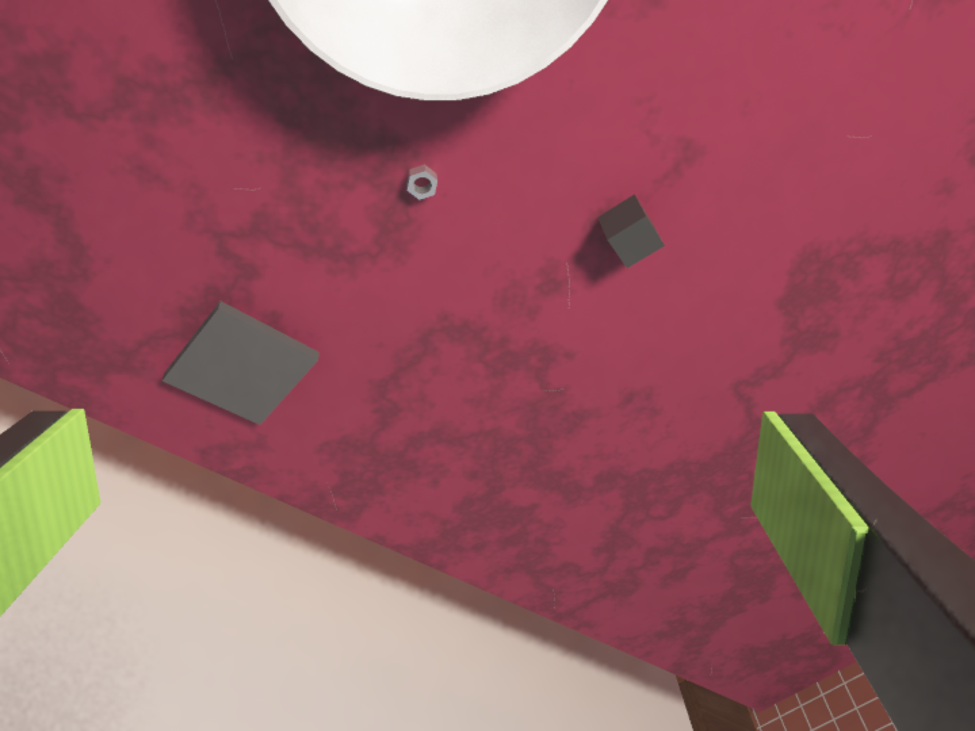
The distance from the fingertips to the block located at (x=630, y=232) is 387mm.
The nut is located 372mm from the end effector's fingertips.
To be in line with the tile located at (x=240, y=364), the fingertips should slide 154mm left.
